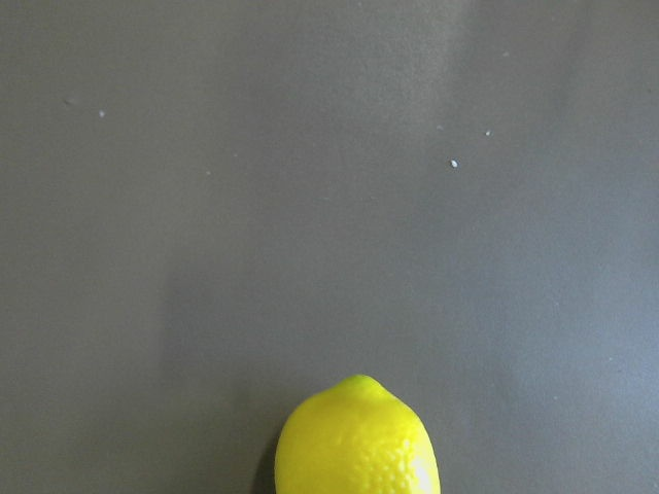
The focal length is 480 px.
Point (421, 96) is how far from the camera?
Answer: About 9.5in.
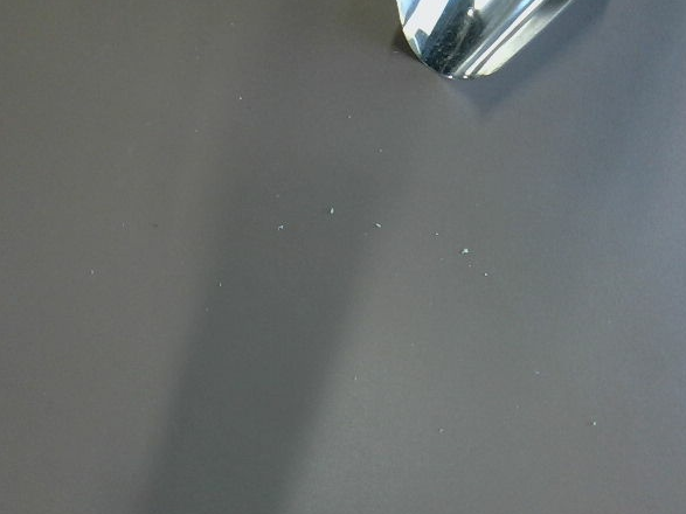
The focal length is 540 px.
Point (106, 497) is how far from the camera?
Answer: About 13.8in.
